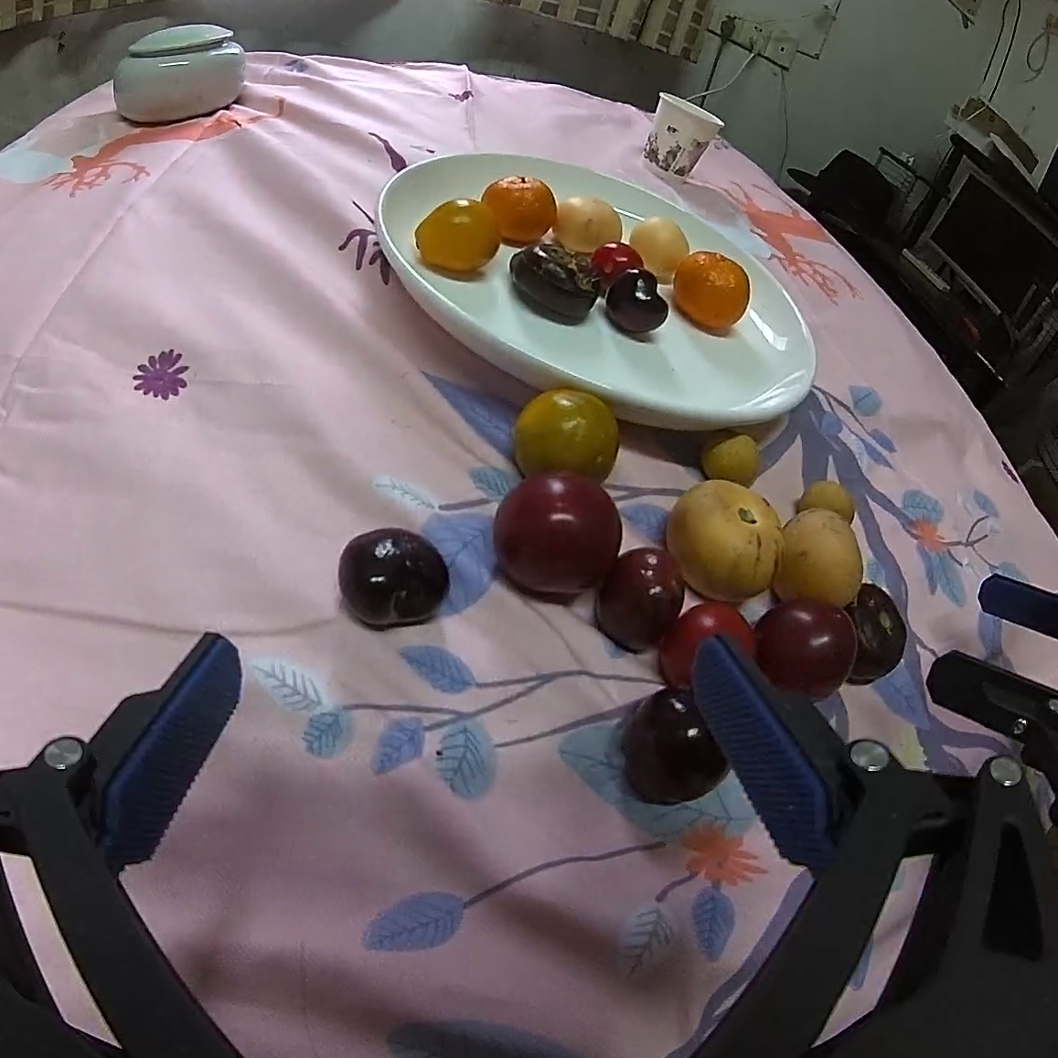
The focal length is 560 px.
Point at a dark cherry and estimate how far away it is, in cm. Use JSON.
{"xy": [390, 571], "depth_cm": 15.4}
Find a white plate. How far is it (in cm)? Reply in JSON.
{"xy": [685, 376], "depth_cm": 26.7}
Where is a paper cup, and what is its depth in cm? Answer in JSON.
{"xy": [685, 129], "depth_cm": 44.7}
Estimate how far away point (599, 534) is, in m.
0.165
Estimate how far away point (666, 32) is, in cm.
81.2
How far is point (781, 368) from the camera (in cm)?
27.3
